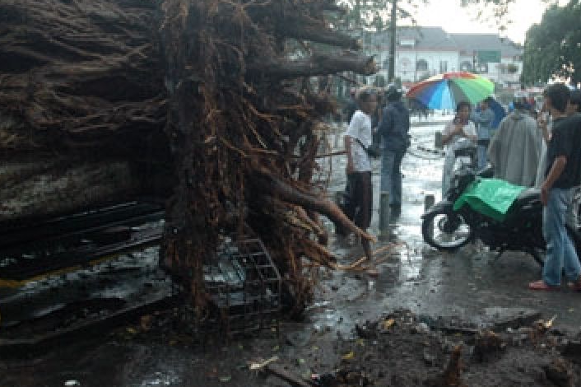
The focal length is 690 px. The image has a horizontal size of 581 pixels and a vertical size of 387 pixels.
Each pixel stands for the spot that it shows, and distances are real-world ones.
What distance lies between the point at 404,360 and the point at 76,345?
9.16ft

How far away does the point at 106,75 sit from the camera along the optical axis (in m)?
5.84

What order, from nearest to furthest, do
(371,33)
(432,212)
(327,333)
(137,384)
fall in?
(137,384) < (327,333) < (432,212) < (371,33)

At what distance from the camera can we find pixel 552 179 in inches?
284

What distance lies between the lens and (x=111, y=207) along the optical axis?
6775 millimetres

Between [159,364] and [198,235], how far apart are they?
106 centimetres

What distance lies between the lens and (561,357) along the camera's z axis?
4.72m

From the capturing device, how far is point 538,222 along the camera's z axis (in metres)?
8.42

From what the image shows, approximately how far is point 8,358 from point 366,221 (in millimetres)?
5533

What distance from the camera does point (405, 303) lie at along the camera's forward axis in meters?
7.21

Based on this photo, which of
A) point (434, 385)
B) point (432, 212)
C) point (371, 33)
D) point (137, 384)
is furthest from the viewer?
point (371, 33)

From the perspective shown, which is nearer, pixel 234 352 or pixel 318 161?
pixel 234 352

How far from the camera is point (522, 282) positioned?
26.8ft

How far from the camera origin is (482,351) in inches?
184

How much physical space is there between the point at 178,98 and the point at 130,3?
4.14 ft

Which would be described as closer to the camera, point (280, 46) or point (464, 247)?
point (280, 46)

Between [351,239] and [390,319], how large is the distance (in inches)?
175

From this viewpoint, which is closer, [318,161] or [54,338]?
[54,338]

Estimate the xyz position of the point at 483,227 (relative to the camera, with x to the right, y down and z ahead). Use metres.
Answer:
(2.52, 0.45, 8.83)

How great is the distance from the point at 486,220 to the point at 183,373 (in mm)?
4970

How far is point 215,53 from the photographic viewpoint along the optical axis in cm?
565

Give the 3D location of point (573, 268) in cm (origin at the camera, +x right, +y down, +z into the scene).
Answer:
(321, 85, 758)

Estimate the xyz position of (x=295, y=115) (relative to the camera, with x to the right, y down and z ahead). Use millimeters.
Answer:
(55, -722, 6439)
